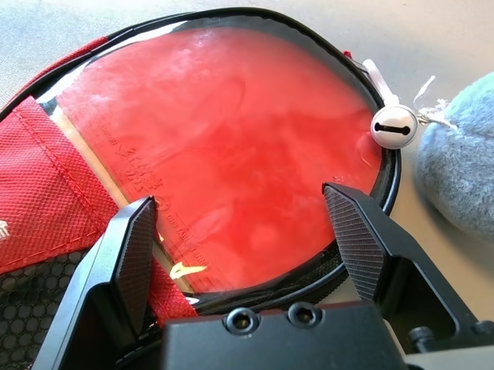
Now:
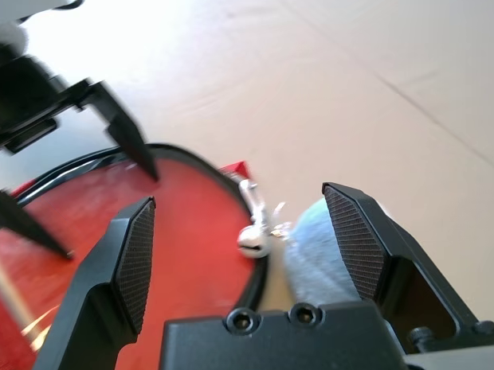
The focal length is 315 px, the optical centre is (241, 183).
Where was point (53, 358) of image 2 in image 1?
on the gripper
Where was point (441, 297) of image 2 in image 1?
on the gripper
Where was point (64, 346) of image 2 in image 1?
on the gripper
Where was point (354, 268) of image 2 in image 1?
on the gripper
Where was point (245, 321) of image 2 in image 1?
on the gripper
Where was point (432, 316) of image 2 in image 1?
on the gripper
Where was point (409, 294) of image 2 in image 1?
on the gripper
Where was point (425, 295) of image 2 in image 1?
on the gripper
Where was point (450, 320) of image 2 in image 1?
on the gripper
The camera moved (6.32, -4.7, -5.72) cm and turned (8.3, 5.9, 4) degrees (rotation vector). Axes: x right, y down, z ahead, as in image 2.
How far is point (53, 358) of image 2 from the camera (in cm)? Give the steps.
In image 1: it moves with the camera, so can't triangulate
Depth ≈ 5.9 cm
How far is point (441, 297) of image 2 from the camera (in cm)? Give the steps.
In image 1: it moves with the camera, so can't triangulate
Depth ≈ 6.8 cm
